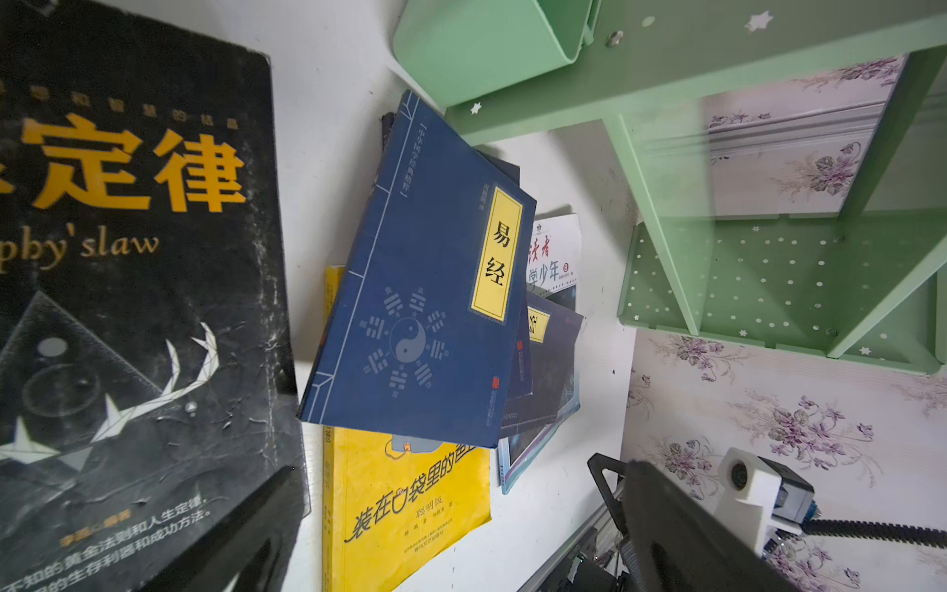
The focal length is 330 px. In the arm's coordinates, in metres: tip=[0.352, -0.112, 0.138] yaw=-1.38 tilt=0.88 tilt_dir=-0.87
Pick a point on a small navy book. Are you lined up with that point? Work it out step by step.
Small navy book: pixel (412, 360)
Where the gripper would land, going straight down: (317, 395)
Error right in the picture ≈ 0.053 m
Error up in the picture ≈ 0.005 m
Picture right, in the arm's axes = (cos(yaw), sin(yaw)) = (cos(-1.38), sin(-1.38)) = (0.190, -0.982)
Picture up, in the arm's axes = (-sin(yaw), cos(yaw)) = (0.982, 0.190)
Move = error right × picture right + error up × picture up = 0.053 × (0.190, -0.982) + 0.005 × (0.982, 0.190) = (0.015, -0.051) m
New position = tip + move = (0.352, -0.112) + (0.015, -0.051) = (0.367, -0.163) m
Distance to move = √(0.015² + (-0.051)²) = 0.053 m
Lined up (within 0.02 m)? 0.053 ≥ 0.02, so no
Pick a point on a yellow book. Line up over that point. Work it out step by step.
Yellow book: pixel (406, 490)
Where the gripper would land, going straight down: (317, 395)
Error right in the picture ≈ 0.071 m
Error up in the picture ≈ -0.092 m
Picture right, in the arm's axes = (cos(yaw), sin(yaw)) = (cos(-1.38), sin(-1.38)) = (0.190, -0.982)
Picture up, in the arm's axes = (-sin(yaw), cos(yaw)) = (0.982, 0.190)
Move = error right × picture right + error up × picture up = 0.071 × (0.190, -0.982) + (-0.092) × (0.982, 0.190) = (-0.077, -0.087) m
New position = tip + move = (0.352, -0.112) + (-0.077, -0.087) = (0.275, -0.199) m
Distance to move = √((-0.077)² + (-0.087)²) = 0.116 m
Already lined up (within 0.02 m)? 0.116 ≥ 0.02, so no
